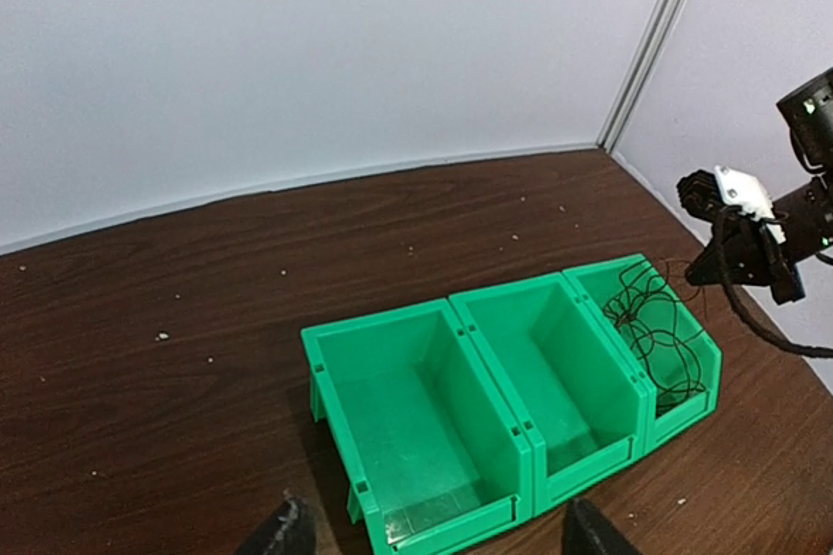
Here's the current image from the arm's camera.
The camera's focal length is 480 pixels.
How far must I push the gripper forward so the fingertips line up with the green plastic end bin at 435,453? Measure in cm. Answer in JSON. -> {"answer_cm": 21.5}
